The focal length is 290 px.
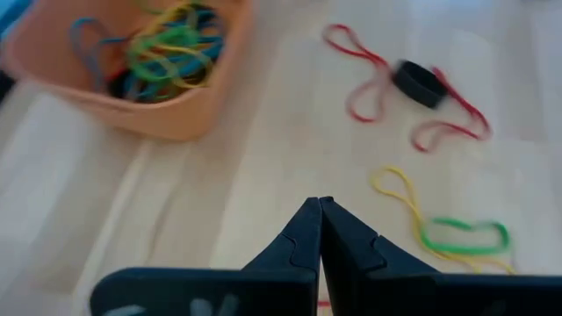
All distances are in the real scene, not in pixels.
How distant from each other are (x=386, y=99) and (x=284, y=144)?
115mm

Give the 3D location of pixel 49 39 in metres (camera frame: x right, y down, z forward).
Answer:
(-0.184, -0.096, 0.221)

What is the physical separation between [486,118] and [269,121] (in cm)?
21.5

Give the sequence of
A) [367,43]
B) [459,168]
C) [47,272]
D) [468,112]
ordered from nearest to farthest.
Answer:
[47,272] → [459,168] → [468,112] → [367,43]

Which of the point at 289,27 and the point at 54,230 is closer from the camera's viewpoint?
the point at 54,230

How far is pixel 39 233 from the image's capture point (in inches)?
8.87

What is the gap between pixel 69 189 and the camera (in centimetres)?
24.0

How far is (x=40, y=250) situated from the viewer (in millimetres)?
220

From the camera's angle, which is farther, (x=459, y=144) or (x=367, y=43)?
(x=367, y=43)

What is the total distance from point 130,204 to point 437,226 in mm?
258

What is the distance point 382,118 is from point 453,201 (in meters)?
0.097

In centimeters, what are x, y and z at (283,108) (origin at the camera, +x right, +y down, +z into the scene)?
(0.0, -5.1, 27.7)

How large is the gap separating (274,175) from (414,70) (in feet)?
0.568

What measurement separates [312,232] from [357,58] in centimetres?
27.3

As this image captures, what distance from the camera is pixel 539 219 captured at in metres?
0.242

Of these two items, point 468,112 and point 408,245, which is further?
point 468,112

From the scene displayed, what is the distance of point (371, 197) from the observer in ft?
0.802

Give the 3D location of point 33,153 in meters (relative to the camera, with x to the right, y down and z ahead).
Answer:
(-0.223, -0.007, 0.251)

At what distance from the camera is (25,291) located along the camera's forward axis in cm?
20.9

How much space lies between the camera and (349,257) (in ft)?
0.213

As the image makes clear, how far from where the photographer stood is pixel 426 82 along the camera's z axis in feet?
0.893

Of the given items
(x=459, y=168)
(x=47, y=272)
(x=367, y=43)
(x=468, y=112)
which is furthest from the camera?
(x=367, y=43)

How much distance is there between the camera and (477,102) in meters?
0.287
